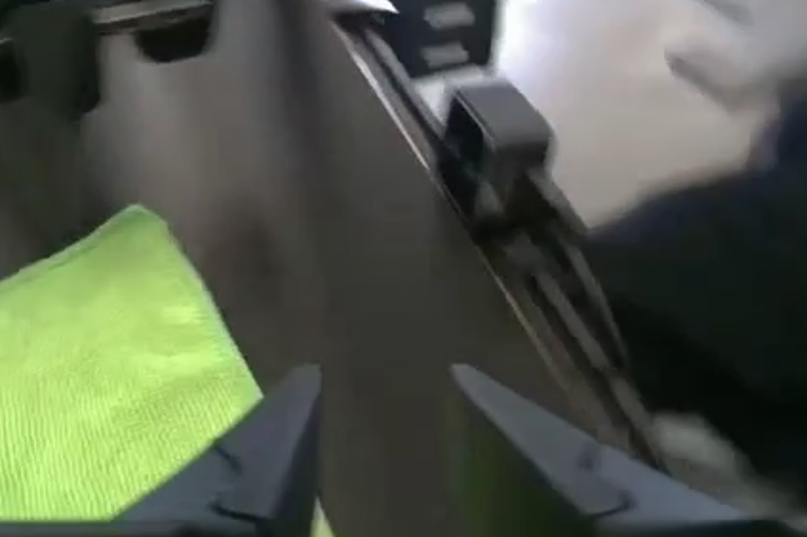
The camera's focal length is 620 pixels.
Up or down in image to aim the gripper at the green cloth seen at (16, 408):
down
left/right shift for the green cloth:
0.123 meters to the left
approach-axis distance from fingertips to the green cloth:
0.095 meters
